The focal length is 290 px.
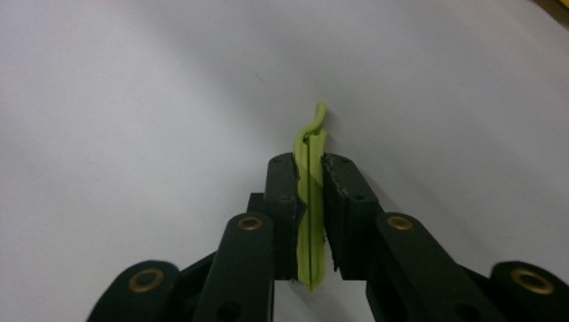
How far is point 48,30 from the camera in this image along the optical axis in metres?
0.12

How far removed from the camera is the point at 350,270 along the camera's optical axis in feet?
0.25

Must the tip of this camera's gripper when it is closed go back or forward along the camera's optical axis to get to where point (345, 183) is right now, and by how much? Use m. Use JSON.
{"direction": "back", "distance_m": 0.035}

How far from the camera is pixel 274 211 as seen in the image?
0.07 meters

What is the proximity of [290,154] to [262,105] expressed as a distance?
1.29 inches

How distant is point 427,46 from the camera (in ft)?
0.42

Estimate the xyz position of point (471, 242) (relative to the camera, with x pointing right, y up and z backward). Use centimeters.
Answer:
(7.3, -3.2, -11.3)

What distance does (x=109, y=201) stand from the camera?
0.358 feet

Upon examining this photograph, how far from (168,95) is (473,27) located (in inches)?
5.37

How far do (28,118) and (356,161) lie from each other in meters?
0.13

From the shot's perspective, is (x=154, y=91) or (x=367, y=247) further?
(x=154, y=91)

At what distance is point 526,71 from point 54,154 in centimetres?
19.9

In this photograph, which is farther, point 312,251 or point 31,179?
point 31,179

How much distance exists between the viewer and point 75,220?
0.11 metres

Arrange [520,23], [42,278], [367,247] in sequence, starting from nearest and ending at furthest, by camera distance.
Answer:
1. [367,247]
2. [42,278]
3. [520,23]

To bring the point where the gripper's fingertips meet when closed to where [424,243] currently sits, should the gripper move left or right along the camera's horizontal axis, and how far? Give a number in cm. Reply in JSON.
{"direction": "right", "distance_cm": 2.1}

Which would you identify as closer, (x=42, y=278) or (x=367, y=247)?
(x=367, y=247)

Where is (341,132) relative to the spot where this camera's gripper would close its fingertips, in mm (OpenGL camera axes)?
(14, 18, -6)

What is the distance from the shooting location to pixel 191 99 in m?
0.12

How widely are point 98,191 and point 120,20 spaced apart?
72mm

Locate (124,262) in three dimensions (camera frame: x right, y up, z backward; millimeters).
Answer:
(-58, -37, -105)

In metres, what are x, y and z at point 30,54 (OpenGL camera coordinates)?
(-0.103, 0.043, -0.118)

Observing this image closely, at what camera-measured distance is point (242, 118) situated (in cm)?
11.7

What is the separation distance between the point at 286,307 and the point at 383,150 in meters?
0.07

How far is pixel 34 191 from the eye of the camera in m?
0.11

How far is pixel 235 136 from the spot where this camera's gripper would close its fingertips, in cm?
3.3

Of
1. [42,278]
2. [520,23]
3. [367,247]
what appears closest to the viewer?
[367,247]
